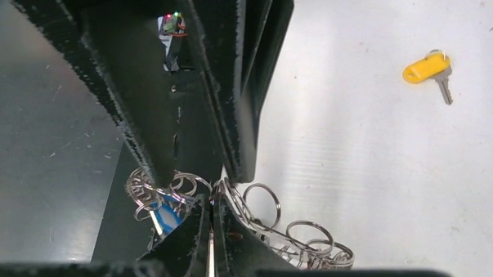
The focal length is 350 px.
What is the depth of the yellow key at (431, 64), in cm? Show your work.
Actual span ≈ 4.8 cm
Opposite edges: (406, 81), (446, 55)
Span in pixels = √((446 - 406)² + (81 - 55)²) = 48 px
Distance from the camera = focal length · actual span / span in pixels = 350 · 4.8 / 48 = 35.0 cm
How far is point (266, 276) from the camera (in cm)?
3.3
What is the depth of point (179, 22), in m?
0.476
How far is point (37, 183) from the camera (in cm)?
43.6
